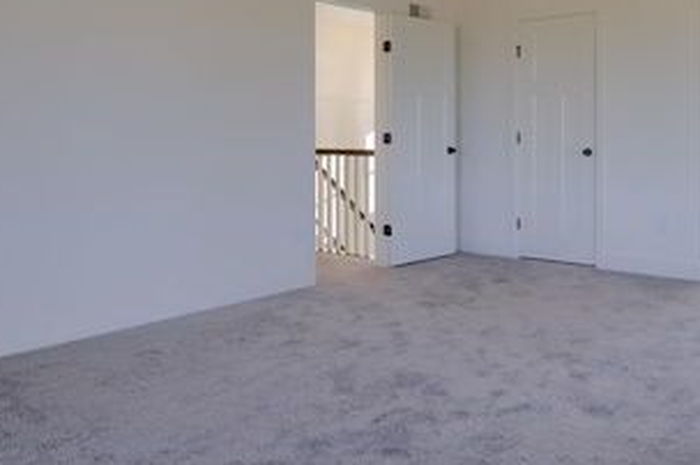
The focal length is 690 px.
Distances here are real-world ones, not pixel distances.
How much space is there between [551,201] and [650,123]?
109 centimetres

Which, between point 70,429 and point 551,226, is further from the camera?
point 551,226

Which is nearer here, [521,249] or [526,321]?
[526,321]

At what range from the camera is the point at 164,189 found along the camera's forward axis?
169 inches

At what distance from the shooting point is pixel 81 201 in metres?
3.96

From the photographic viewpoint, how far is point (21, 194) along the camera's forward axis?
3.74 meters

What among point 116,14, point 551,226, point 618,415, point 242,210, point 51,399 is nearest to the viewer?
point 618,415

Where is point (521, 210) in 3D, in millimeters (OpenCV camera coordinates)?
(1496, -196, 5874)

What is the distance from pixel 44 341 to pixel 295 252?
5.40 ft

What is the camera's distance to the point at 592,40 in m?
5.20

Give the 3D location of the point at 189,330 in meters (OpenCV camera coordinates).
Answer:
(-0.86, 0.51, 4.12)

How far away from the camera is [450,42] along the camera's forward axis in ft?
19.2

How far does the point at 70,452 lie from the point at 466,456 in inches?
53.7

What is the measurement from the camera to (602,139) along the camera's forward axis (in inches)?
206

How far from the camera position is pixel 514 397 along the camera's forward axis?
2.92 meters

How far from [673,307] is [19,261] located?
3671 millimetres

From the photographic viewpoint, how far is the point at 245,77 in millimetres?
4542

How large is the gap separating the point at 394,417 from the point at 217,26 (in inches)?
108

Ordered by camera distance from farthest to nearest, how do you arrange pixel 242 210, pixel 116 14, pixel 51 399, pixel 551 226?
pixel 551 226 → pixel 242 210 → pixel 116 14 → pixel 51 399

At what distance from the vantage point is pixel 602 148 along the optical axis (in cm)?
524

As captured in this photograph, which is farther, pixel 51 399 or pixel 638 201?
pixel 638 201

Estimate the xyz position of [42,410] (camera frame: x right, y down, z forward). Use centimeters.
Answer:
(-119, 67, 306)

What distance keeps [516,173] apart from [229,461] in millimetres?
3979
